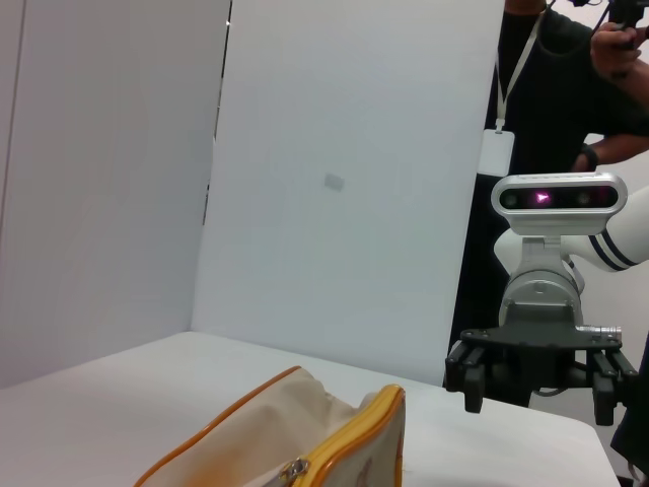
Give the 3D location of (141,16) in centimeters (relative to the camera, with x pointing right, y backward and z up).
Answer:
(-20.3, -71.8, 26.5)

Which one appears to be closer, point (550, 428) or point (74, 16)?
point (74, 16)

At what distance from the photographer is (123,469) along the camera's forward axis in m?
0.506

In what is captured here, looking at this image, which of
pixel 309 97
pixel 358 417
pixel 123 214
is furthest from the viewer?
pixel 309 97

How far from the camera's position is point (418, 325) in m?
0.895

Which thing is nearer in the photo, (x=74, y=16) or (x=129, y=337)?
(x=74, y=16)

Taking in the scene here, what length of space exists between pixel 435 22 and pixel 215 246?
456 millimetres

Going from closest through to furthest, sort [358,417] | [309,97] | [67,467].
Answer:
[358,417] → [67,467] → [309,97]

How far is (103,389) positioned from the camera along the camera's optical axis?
26.60 inches

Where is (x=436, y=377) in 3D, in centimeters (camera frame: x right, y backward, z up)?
(17.1, -89.4, -19.0)

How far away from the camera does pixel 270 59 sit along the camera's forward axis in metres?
0.912

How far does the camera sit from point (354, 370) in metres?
0.885

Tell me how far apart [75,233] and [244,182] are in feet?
1.016

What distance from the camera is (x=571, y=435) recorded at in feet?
2.450

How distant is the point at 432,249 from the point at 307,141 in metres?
0.241

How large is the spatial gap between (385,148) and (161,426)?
49.4cm

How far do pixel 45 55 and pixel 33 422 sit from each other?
0.343 m

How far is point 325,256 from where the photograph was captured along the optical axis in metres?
0.921

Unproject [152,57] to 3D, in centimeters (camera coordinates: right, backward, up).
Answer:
(-19.9, -75.3, 22.9)

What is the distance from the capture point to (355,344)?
3.008ft

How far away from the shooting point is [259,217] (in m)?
0.940

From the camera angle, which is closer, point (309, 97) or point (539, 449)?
point (539, 449)

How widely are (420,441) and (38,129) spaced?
499 mm
